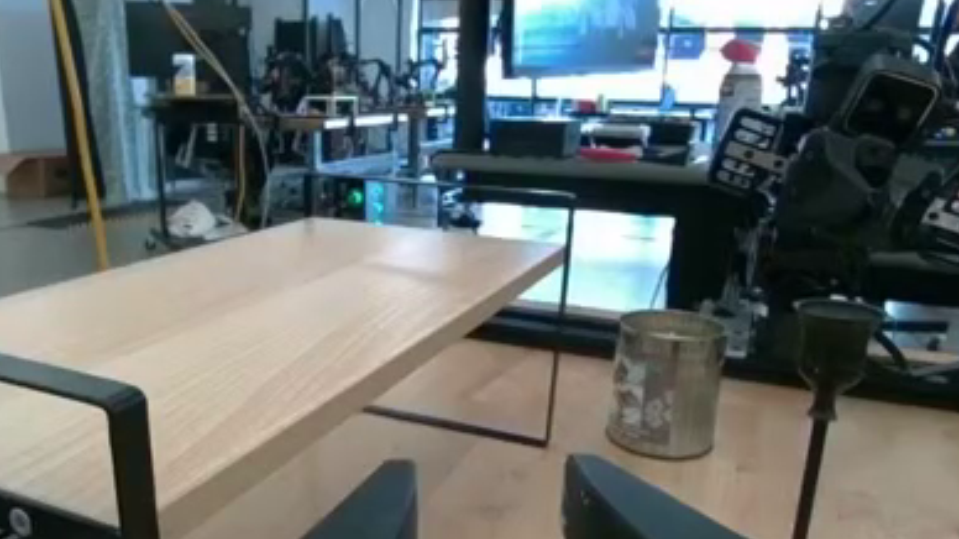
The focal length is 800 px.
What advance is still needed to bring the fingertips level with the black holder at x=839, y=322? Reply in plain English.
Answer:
The along-axis distance from the fingertips to the black holder at x=839, y=322 works out to 188mm.
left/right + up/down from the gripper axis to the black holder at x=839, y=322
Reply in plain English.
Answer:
In the gripper's own frame, pointing the fingers straight at the black holder at x=839, y=322 calls for a shift of 151mm to the right and 39mm down.
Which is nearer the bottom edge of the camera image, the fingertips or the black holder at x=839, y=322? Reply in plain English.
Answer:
The fingertips are nearer the bottom of the camera image than the black holder at x=839, y=322.
